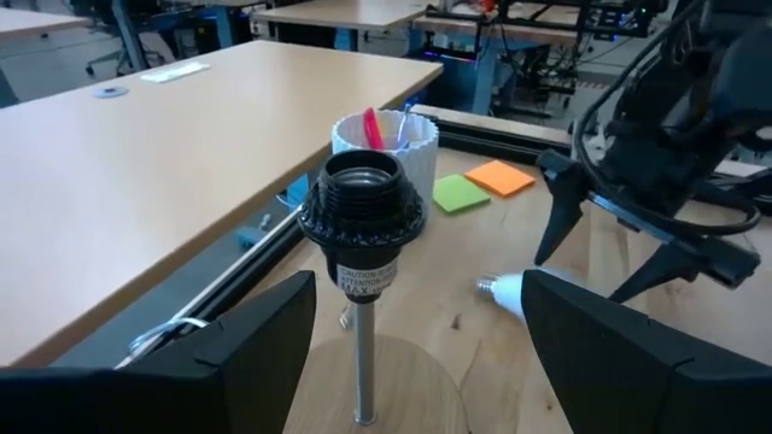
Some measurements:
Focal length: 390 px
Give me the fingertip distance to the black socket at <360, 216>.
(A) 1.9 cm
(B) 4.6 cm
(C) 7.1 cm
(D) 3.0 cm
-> (B) 4.6 cm
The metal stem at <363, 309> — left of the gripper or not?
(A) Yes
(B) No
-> (A) Yes
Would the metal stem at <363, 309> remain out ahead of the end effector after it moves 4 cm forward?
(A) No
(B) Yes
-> (B) Yes
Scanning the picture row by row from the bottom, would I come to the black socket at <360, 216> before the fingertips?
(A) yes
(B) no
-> (B) no
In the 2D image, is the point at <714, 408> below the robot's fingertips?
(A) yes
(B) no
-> (A) yes
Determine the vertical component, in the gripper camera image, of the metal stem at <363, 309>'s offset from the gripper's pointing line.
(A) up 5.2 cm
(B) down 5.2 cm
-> (B) down 5.2 cm
